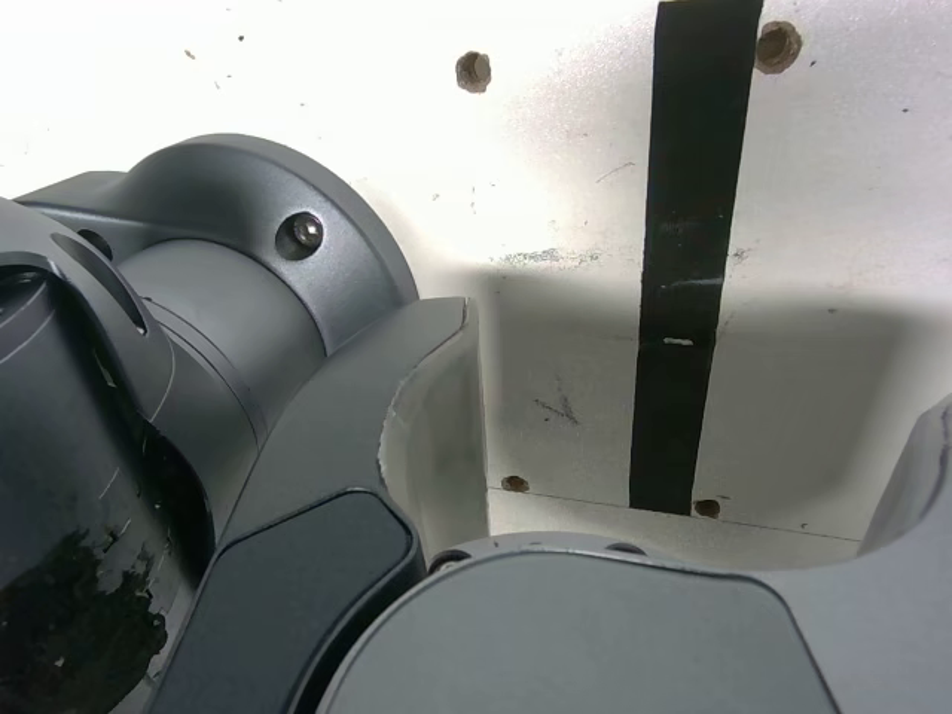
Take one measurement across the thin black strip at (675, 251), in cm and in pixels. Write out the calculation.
Real size ≈ 2.0 cm
Edges: (644, 247), (726, 258)
Size in pixels = √((726 − 644)² + (258 − 247)²) = 83 px
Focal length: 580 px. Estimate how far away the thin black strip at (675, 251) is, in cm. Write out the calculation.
Depth = focal length × real size ÷ size in pixels = 580 × 2.0 ÷ 83 = 14.0 cm
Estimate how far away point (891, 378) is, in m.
0.149
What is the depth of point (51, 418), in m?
0.091
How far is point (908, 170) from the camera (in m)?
0.122
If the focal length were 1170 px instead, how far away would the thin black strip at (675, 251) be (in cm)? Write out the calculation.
Depth = focal length × real size ÷ size in pixels = 1170 × 2.0 ÷ 83 = 28.2 cm
